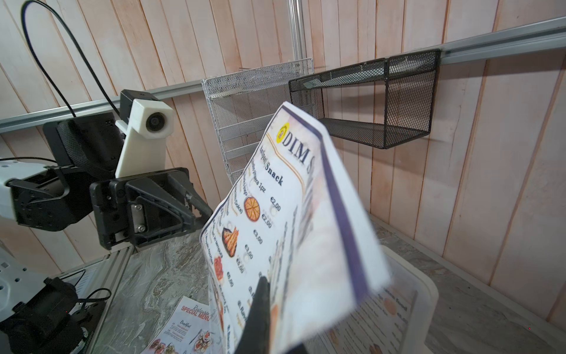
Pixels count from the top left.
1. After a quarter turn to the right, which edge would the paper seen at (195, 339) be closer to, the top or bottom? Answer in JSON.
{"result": "top"}
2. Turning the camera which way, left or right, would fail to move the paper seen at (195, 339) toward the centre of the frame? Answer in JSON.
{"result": "right"}
